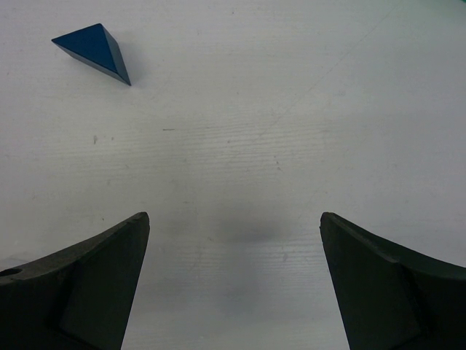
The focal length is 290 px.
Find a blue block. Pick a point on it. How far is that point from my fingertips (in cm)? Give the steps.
Where the fingertips would meet: pixel (236, 214), depth ≈ 14.9 cm
Blue block: pixel (91, 45), depth ≈ 21.2 cm
Ahead = object depth − fingertip depth = 21.2 − 14.9 = 6.3 cm
Right of the fingertips ≈ -10.9 cm
Down from the fingertips ≈ -11.8 cm
Total distance = √(ahead² + right² + down²) = √(6.3² + (-10.9)² + (-11.8)²) = 17.3 cm
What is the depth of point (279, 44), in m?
0.238
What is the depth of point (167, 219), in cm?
23.7
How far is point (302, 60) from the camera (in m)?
0.238
